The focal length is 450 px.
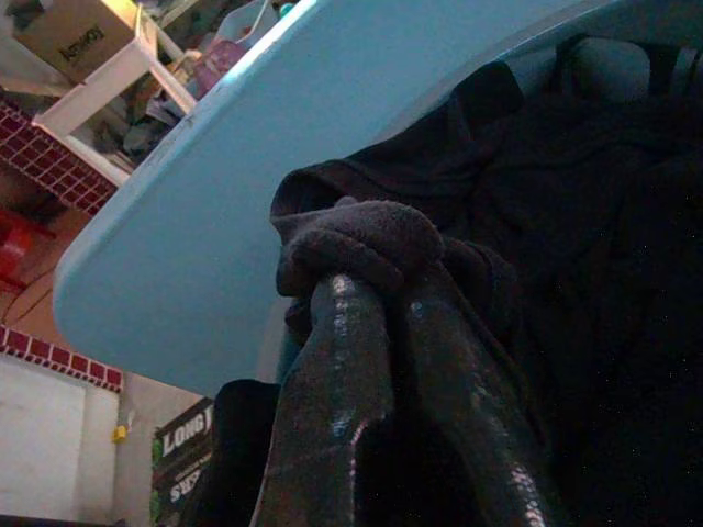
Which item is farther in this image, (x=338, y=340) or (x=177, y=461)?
(x=177, y=461)

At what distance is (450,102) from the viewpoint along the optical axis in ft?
0.753

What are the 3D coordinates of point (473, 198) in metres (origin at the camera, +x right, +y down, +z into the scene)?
(0.055, -0.031, 0.204)

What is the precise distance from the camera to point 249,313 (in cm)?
26.8

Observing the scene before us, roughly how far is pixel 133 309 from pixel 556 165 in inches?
8.72

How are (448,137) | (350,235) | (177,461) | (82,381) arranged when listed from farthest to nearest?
(82,381) > (177,461) > (448,137) > (350,235)

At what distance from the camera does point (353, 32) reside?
24.3 centimetres

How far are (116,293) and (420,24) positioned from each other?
0.226 m

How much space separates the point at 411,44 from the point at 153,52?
1521mm

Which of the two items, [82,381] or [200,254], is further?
[82,381]

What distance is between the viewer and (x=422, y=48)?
260 mm

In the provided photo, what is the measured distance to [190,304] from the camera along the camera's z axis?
0.829 feet

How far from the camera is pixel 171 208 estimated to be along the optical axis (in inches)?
9.22

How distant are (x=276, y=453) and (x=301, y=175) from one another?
15.8 cm

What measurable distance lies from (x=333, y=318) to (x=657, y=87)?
0.718 feet

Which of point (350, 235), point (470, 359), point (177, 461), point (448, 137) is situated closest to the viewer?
point (470, 359)

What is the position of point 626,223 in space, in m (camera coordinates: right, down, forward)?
(0.092, -0.014, 0.149)

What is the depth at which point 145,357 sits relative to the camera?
252 millimetres

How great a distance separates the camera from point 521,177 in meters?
0.190

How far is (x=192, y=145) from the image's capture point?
230 mm

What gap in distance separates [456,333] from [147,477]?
1.074 meters

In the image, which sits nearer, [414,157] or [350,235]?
[350,235]

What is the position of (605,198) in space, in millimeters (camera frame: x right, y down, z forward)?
(91, -25, 160)
